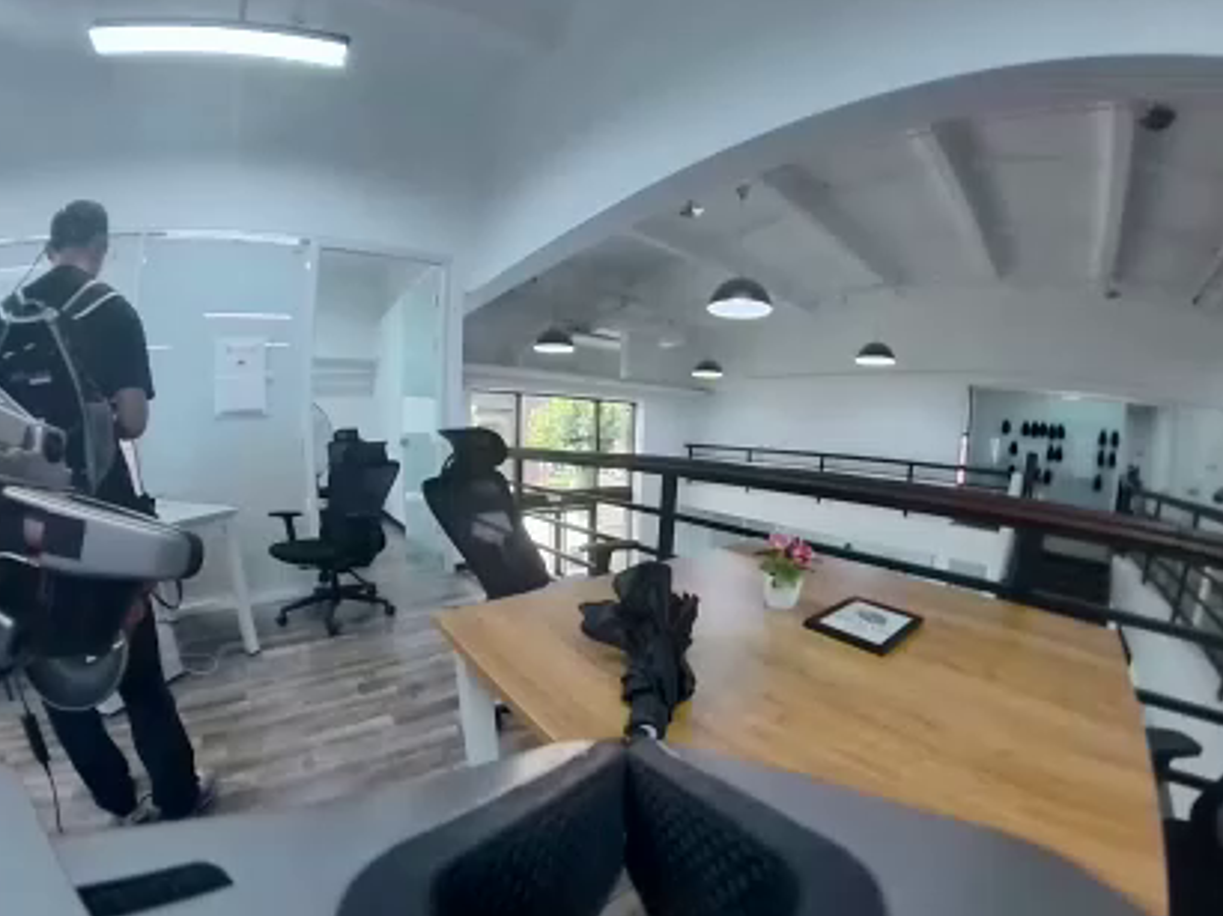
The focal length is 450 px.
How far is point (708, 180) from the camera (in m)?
1.546
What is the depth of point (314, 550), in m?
2.284
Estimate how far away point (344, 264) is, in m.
2.533
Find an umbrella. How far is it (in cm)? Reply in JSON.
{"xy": [645, 631], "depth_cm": 58.6}
